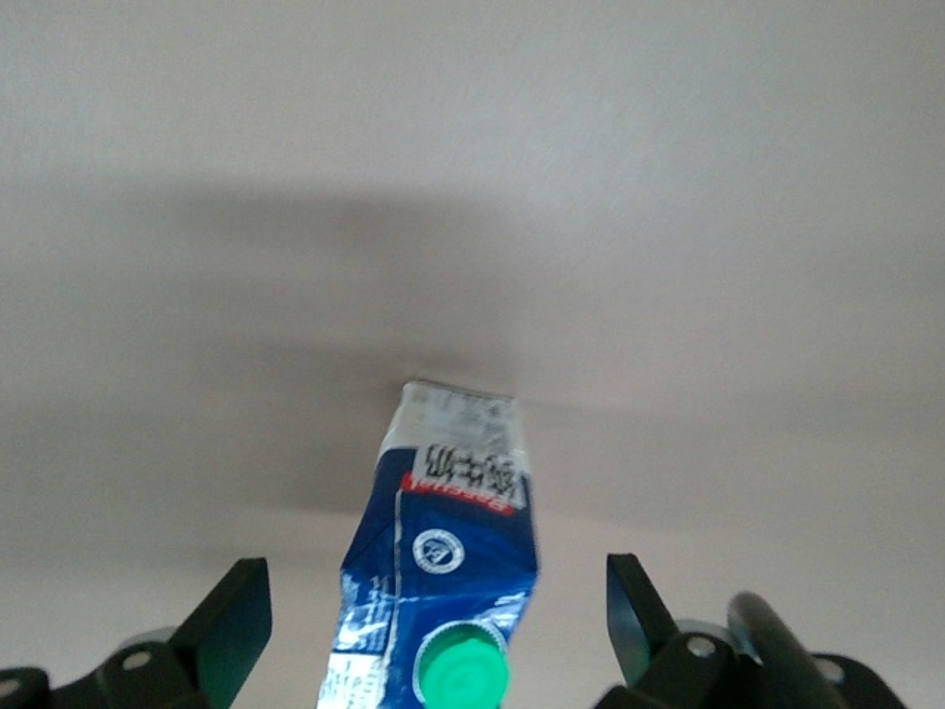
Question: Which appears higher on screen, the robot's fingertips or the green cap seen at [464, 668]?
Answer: The robot's fingertips.

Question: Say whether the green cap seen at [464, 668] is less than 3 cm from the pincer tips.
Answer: No.

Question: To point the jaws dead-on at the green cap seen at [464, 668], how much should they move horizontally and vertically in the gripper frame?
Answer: Right by 0.7 cm / down by 4.9 cm.

